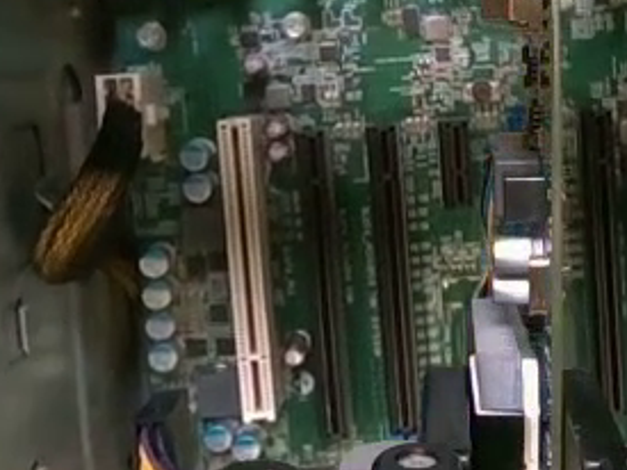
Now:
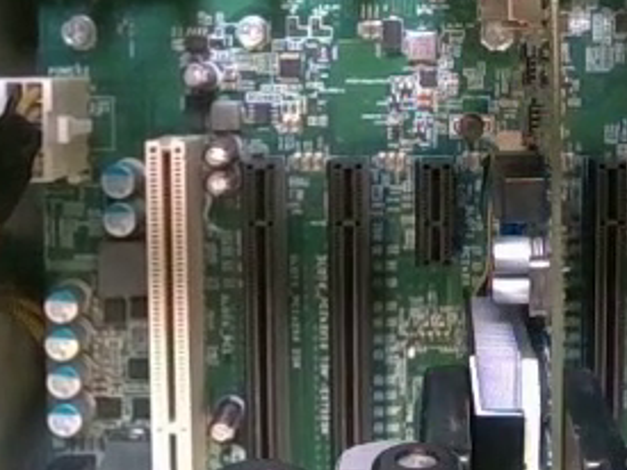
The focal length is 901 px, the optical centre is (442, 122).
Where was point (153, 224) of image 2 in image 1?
[228, 189]
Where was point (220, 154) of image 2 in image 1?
[277, 127]
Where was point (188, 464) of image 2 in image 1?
[269, 385]
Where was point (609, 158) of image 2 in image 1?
[597, 109]
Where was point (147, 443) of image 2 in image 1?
[232, 372]
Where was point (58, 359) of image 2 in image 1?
[154, 308]
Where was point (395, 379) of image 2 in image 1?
[433, 305]
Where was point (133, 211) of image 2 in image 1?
[208, 180]
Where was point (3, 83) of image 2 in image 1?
[101, 79]
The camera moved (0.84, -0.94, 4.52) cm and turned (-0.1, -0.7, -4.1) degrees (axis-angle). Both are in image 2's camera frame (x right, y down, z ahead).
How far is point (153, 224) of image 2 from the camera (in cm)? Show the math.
Match in image 1: (228, 189)
Lens distortion: small
Without the rotation = (228, 189) rotated by (0.1, 0.7, 4.1) degrees = (235, 172)
Disparity in x = 235 − 153 = 82 px
Pixels from centre = 235 − 442 = -207 px
Depth = (focal length × move right − pixels from centre × move ahead) ÷ disparity = (901 × 0.84 − (-207) × 4.52) ÷ 82 = (756.84 − (-935.64)) ÷ 82 = 1692.48 ÷ 82 = 20.6 cm
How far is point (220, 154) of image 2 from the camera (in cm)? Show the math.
Match in image 1: (277, 127)
Lens distortion: small
Without the rotation = (277, 127) rotated by (0.1, 0.7, 4.1) degrees = (288, 114)
Disparity in x = 288 − 220 = 68 px
Pixels from centre = 288 − 442 = -154 px
Depth = (focal length × move right − pixels from centre × move ahead) ÷ disparity = (901 × 0.84 − (-154) × 4.52) ÷ 68 = (756.84 − (-696.08)) ÷ 68 = 1452.92 ÷ 68 = 21.4 cm
